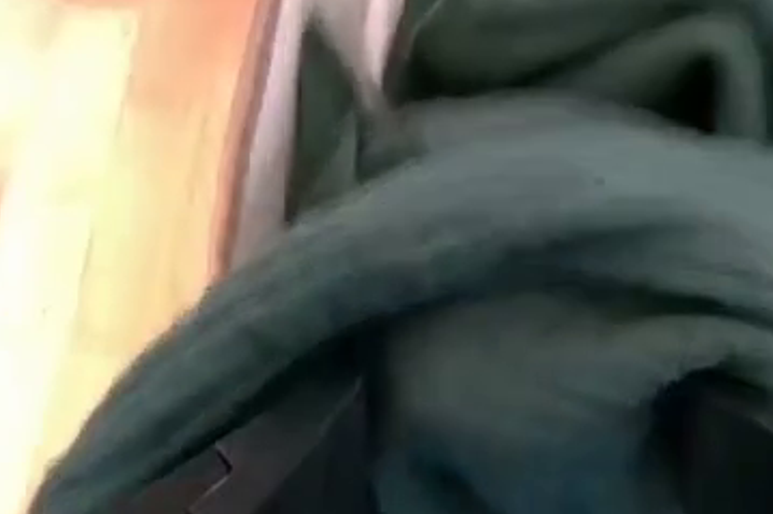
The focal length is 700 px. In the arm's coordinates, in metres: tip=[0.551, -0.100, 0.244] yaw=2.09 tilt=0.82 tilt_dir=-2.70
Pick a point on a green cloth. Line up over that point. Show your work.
Green cloth: pixel (545, 325)
Spot straight below the gripper: (521, 400)
Offset right in the image: about 0.001 m
Offset up in the image: about 0.005 m
Image right, in the arm's axes = (cos(yaw), sin(yaw)) = (cos(2.09), sin(2.09)) = (-0.496, 0.868)
Image up, in the arm's axes = (-sin(yaw), cos(yaw)) = (-0.868, -0.496)
Move = offset right * image right + offset up * image up = 0.001 * (-0.496, 0.868) + 0.005 * (-0.868, -0.496) = (-0.005, -0.002) m
New position = tip + move = (0.551, -0.100) + (-0.005, -0.002) = (0.546, -0.102) m
Length of the move = sqrt((-0.005)^2 + (-0.002)^2) = 0.005 m
Lined up before moving (within 0.02 m)? 0.005 < 0.02, so yes
